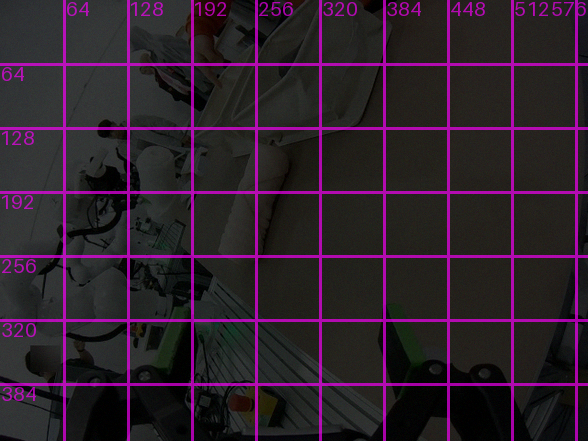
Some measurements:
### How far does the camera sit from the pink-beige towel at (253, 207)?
22.4 in

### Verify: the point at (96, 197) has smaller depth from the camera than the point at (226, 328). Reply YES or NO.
YES

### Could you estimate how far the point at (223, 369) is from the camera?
35.2 in

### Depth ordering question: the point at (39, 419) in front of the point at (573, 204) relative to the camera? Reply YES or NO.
NO

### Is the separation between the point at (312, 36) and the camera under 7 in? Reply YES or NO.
NO

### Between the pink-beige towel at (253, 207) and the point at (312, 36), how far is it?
11.6 in

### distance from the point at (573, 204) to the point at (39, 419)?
190.8 in

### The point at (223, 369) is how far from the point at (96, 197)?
23.5 in

